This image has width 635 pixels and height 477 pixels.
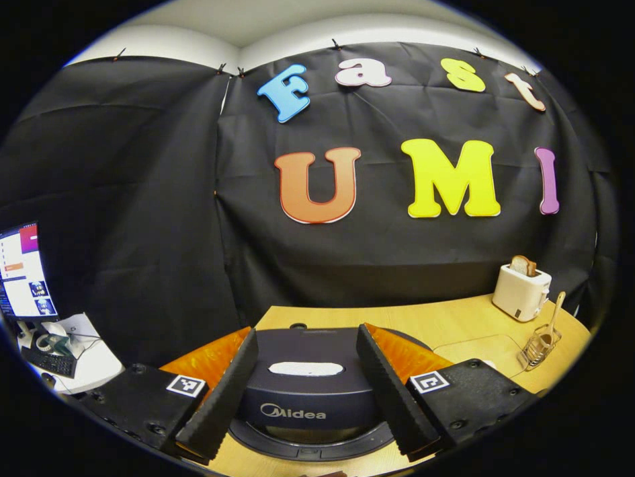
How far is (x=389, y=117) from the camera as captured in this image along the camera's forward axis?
0.596m

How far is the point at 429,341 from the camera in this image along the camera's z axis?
1.461 feet

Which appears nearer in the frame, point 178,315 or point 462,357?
point 462,357

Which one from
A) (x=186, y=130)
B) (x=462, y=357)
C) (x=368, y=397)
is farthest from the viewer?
(x=186, y=130)

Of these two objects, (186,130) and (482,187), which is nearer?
(482,187)

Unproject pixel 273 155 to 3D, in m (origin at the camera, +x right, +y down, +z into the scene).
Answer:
(-0.167, -0.365, 0.759)

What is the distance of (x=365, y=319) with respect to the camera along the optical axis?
0.627 meters

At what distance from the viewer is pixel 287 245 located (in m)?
0.734

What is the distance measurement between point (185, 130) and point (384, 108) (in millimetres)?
769

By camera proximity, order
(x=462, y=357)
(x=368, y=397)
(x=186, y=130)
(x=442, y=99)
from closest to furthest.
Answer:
(x=368, y=397)
(x=462, y=357)
(x=442, y=99)
(x=186, y=130)

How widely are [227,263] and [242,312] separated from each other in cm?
25.6

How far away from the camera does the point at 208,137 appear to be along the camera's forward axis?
28.55 inches

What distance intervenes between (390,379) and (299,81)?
3.380 feet

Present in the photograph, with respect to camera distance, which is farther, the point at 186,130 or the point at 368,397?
the point at 186,130

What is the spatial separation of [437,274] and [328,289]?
38.9 cm

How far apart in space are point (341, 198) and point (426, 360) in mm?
647

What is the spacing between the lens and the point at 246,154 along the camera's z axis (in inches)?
29.85

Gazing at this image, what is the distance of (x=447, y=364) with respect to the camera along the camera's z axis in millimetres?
76

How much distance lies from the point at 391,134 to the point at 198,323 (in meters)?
1.086

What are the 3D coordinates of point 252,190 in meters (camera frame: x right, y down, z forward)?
(-0.243, -0.207, 0.753)

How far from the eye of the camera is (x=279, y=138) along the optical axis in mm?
748

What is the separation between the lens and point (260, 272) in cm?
80.7

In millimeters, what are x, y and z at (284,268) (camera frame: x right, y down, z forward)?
(-119, 122, 757)
